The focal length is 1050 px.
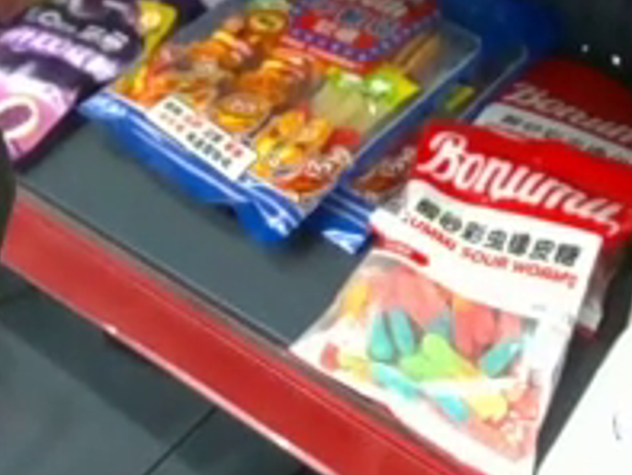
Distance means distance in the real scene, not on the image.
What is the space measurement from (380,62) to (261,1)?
95mm

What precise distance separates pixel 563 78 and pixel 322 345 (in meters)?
0.25

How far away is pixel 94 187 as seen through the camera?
598 mm

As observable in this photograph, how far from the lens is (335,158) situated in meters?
0.56

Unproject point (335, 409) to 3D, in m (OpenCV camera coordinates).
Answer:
(0.010, 0.079, 0.492)

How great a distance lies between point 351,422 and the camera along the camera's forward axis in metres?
0.49

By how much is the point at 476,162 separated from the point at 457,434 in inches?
5.68

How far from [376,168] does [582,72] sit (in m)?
0.16

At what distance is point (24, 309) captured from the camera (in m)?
1.06

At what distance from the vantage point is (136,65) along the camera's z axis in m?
0.66

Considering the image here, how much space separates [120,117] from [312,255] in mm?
141

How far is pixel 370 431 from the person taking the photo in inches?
19.00

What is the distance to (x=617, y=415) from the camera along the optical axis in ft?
1.50

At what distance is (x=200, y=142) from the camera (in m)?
0.57

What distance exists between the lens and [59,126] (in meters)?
0.63

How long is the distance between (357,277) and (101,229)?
0.15 meters

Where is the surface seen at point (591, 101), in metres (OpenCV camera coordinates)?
(0.164, -0.081, 0.620)

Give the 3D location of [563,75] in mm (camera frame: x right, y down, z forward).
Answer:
(152, -99, 642)
